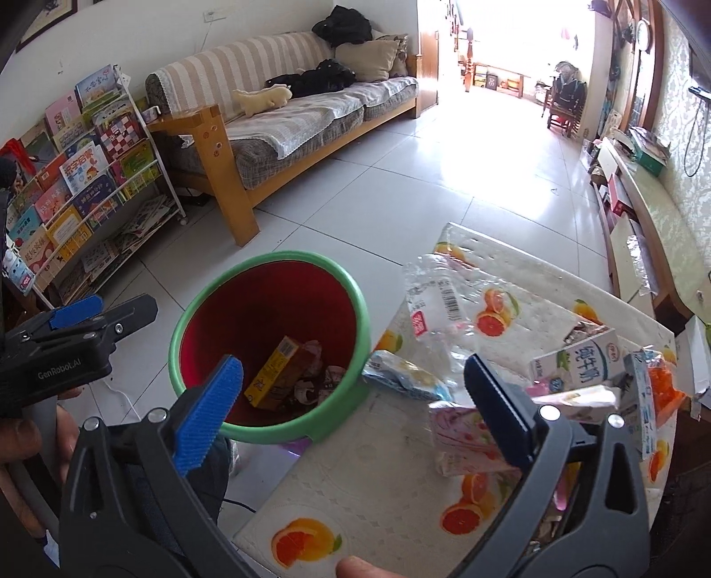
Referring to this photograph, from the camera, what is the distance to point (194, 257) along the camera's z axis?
1.076 meters

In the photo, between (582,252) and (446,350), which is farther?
(582,252)

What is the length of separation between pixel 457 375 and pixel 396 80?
2039 mm

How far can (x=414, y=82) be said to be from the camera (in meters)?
1.687

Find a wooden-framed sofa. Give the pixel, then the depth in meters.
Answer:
[302, 116], 1.053 meters

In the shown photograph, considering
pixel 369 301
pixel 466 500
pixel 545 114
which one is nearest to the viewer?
pixel 466 500

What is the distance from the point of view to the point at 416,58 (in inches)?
63.32

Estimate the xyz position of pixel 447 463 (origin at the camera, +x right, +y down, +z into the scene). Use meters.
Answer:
(0.086, 0.169, 0.198)

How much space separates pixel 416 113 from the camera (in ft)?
6.536

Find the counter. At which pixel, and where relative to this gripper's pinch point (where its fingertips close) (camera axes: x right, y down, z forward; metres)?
(381,485), offset (0.026, 0.159, 0.075)

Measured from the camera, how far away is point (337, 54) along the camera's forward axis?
1564mm

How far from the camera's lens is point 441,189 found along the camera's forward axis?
4.195 ft

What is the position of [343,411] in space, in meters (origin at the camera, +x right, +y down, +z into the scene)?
(-0.010, 0.129, 0.242)

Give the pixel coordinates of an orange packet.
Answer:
(661, 387)

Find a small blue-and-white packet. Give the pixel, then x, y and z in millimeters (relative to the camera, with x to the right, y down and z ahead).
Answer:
[399, 376], at (45, 95, 252)

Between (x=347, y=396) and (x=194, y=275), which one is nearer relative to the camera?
(x=347, y=396)

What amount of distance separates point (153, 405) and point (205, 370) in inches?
25.16

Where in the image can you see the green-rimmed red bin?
[273,262]

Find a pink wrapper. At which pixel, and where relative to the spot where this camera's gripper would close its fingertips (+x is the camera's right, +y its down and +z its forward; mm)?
[466, 438], offset (91, 94, 53)

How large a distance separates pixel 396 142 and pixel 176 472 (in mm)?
1918

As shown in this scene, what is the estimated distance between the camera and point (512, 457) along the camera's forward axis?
6.1 centimetres

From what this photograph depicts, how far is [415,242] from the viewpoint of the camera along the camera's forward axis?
1.044m

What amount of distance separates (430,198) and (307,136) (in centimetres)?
63.7
